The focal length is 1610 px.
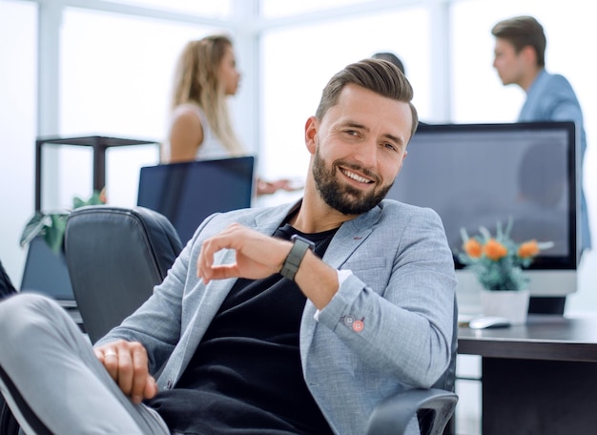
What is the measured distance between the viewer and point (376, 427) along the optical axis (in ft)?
8.05

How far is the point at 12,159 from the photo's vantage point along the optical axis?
10.1 metres

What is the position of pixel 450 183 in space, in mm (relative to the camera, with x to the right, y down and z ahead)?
(467, -104, 4955)

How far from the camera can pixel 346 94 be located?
345 cm

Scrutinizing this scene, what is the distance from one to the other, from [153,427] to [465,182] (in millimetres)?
2276

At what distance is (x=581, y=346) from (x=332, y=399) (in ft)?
2.42

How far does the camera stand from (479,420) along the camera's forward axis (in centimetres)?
870

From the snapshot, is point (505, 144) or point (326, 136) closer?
point (326, 136)

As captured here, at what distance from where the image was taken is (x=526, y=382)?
14.1ft

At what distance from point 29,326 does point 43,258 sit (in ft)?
11.7

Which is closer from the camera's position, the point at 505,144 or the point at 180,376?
the point at 180,376

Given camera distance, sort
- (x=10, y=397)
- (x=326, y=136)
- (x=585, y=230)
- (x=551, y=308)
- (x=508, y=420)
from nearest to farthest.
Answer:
1. (x=10, y=397)
2. (x=326, y=136)
3. (x=508, y=420)
4. (x=551, y=308)
5. (x=585, y=230)

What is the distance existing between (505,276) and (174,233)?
1.06 m

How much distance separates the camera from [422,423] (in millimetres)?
2993

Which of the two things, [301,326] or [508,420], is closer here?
[301,326]

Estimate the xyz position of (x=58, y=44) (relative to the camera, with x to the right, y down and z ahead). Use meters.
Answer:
(-1.57, -1.13, 10.57)

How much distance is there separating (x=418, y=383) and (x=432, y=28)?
8051mm

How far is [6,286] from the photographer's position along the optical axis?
374 cm

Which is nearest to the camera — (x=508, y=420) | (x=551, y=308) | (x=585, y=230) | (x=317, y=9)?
(x=508, y=420)

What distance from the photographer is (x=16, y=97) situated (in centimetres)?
1028

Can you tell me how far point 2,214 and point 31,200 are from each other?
1.04 ft

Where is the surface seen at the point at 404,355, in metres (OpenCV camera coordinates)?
(0.18, 0.23, 2.75)

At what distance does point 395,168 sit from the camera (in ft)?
11.1
